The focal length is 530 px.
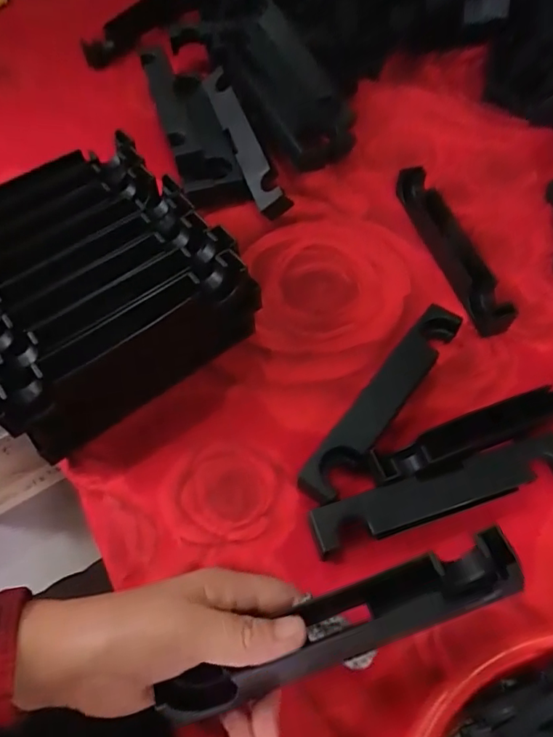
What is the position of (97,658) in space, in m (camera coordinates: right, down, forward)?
(-0.086, 0.138, 0.254)

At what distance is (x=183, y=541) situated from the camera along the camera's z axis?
1.202ft

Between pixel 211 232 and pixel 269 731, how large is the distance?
32.8 cm

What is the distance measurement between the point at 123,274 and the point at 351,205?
28.4 centimetres

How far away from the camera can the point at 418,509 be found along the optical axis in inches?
14.21

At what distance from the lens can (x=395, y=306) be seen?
0.489 metres

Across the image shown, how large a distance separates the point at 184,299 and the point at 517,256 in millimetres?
353

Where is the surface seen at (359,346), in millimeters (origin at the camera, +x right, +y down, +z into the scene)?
(72, -19, 462)

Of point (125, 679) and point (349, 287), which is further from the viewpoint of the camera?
point (349, 287)

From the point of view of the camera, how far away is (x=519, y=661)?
1.021 feet

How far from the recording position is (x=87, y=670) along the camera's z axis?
254 millimetres

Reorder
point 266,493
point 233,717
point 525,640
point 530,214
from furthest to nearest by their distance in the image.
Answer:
1. point 530,214
2. point 266,493
3. point 525,640
4. point 233,717

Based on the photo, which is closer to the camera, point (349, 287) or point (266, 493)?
point (266, 493)

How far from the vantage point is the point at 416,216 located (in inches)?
22.18

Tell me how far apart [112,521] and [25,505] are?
0.577 meters

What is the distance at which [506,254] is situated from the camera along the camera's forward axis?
54.2cm

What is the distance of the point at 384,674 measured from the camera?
32.3cm

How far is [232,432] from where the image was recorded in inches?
16.14

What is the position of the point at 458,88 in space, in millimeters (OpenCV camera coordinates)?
(242, -372, 702)

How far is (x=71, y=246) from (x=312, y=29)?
47.2 centimetres

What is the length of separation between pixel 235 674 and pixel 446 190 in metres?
0.528

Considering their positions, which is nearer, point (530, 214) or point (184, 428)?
point (184, 428)

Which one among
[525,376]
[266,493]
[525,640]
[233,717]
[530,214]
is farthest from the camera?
[530,214]
